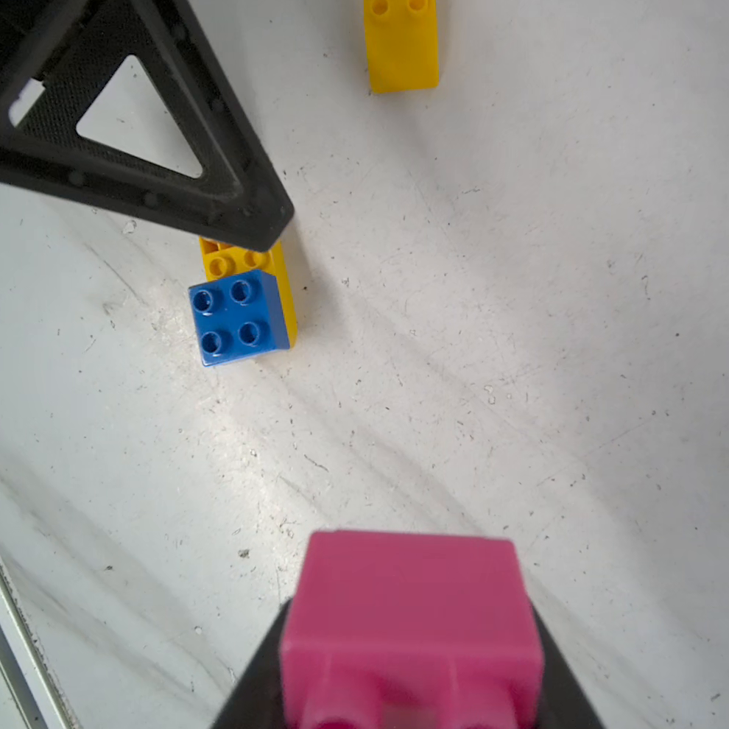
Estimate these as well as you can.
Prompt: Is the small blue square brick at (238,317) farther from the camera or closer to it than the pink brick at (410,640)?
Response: Farther

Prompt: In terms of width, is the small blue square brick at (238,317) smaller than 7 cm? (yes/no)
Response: Yes

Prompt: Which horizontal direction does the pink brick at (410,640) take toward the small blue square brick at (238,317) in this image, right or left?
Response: Left

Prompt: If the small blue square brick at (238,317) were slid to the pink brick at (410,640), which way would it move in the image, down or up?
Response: Down

